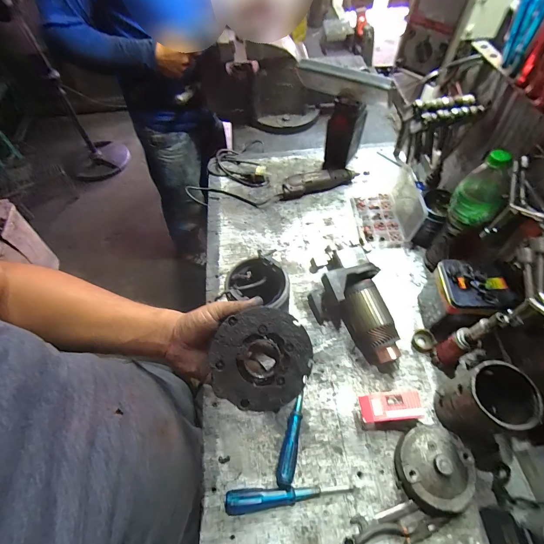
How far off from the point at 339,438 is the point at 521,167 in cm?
53.4

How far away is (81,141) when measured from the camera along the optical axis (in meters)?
1.985

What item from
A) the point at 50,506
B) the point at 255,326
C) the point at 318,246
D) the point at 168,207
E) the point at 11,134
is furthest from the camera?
the point at 11,134

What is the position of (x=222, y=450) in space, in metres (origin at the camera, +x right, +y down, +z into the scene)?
(-0.084, 0.302, 0.523)

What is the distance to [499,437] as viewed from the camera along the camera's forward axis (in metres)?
0.525

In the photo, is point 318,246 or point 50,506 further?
point 318,246

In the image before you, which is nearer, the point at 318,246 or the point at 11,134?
the point at 318,246

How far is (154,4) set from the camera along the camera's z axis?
0.796 meters

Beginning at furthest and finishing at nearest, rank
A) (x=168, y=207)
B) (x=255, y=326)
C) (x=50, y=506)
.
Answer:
(x=168, y=207)
(x=255, y=326)
(x=50, y=506)

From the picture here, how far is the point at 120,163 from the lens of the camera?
2134mm

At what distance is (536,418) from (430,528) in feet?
0.722

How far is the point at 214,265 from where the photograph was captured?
2.392ft

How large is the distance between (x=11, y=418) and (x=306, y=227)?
666mm

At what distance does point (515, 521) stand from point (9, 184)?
2.627 meters

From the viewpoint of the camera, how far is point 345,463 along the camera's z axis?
0.506 meters

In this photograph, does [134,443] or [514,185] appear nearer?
[134,443]

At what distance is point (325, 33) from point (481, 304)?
1.577m

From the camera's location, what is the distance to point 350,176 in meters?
0.869

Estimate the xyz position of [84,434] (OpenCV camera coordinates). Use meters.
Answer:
(-0.161, 0.140, 0.265)

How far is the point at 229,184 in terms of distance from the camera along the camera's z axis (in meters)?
0.879

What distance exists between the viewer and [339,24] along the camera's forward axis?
1.431 metres

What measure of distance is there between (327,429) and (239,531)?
199 mm

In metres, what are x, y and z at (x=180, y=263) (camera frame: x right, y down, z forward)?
(-0.530, -0.047, 1.796)
